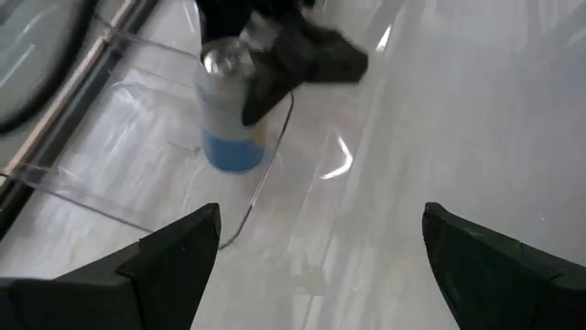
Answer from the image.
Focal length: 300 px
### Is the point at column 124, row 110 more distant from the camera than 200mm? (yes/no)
yes

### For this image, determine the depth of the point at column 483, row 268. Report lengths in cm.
About 7.4cm from the camera.

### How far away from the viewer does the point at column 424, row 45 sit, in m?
Maybe 0.432m.

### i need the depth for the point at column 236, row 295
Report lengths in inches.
Estimated at 12.5in.

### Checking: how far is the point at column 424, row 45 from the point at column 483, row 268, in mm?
Somewhere around 436mm.

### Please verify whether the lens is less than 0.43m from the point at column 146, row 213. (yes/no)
yes

